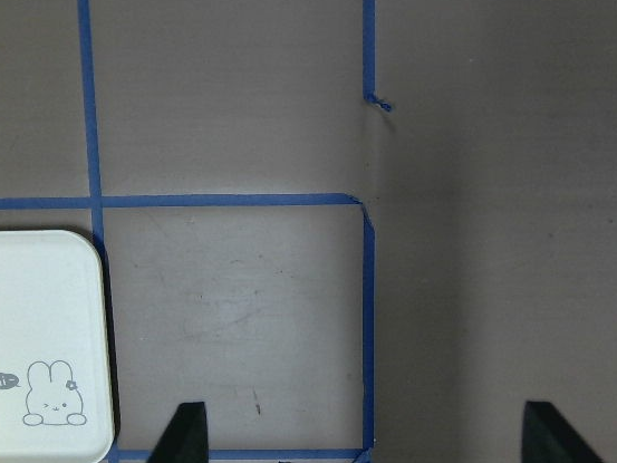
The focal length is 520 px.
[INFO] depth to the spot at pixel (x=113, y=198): 0.46 m
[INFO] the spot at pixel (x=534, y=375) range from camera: 0.47 m
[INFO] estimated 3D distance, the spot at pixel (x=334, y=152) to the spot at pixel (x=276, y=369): 0.20 m
